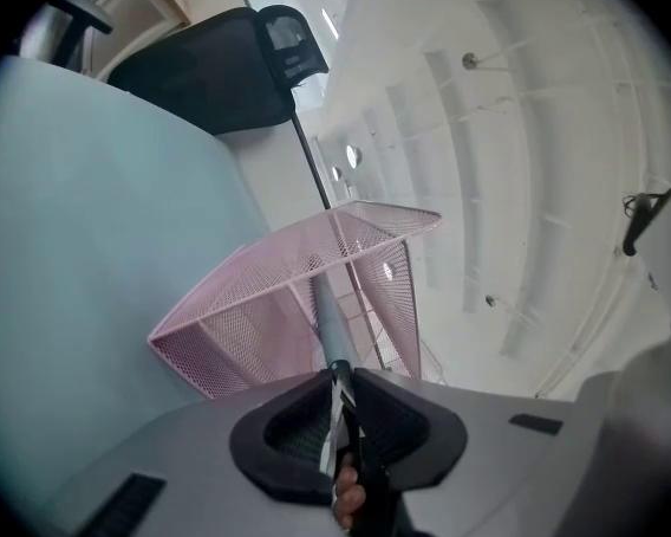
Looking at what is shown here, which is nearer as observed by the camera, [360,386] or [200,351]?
[360,386]

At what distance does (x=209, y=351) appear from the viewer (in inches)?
7.42

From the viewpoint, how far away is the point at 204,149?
324 millimetres

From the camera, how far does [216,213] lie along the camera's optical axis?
321mm

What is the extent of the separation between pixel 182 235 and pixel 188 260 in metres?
0.04

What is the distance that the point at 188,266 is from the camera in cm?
20.7

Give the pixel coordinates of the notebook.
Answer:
(326, 323)

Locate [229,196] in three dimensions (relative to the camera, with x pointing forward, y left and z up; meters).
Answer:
(0.397, 0.264, 0.181)

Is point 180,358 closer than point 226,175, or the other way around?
point 180,358

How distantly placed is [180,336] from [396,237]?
0.779 ft

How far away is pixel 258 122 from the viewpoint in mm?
398

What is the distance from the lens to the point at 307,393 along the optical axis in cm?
7.5

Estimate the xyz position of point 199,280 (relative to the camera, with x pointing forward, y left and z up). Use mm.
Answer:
(219, 195, -15)

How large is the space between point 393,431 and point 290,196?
2.162 feet

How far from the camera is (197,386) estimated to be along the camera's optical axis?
0.14m

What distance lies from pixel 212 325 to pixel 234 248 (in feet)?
0.91

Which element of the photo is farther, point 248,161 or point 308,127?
point 308,127

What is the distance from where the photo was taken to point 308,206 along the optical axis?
629mm
